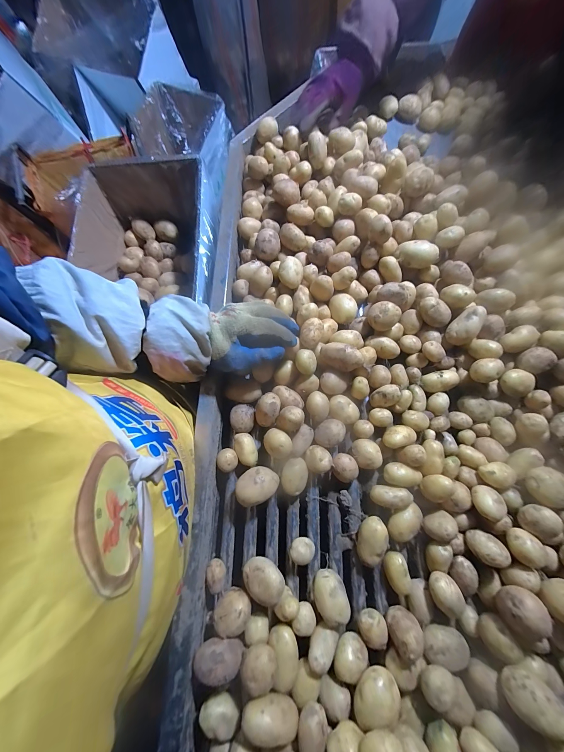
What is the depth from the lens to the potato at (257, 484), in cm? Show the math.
Opposite edges: (235, 486), (278, 486)
True span across the line of sight ≈ 6.2 cm
Apparent span = 278 - 235 = 43 px
Focal length ≈ 260 px
Depth = focal length · true span / apparent span = 260 · 6.2 / 43 = 37.5 cm
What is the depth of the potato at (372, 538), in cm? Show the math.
Opposite edges: (372, 516), (372, 567)
True span across the line of sight ≈ 7.2 cm
Apparent span = 567 - 516 = 51 px
Depth = focal length · true span / apparent span = 260 · 7.2 / 51 = 36.7 cm
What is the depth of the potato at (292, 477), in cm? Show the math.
Opposite edges: (294, 458), (294, 497)
True span across the line of sight ≈ 5.8 cm
Apparent span = 497 - 458 = 39 px
Depth = focal length · true span / apparent span = 260 · 5.8 / 39 = 38.7 cm
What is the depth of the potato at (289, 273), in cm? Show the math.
Opposite edges: (290, 256), (290, 289)
True span across the line of sight ≈ 5.8 cm
Apparent span = 289 - 256 = 33 px
Depth = focal length · true span / apparent span = 260 · 5.8 / 33 = 45.7 cm
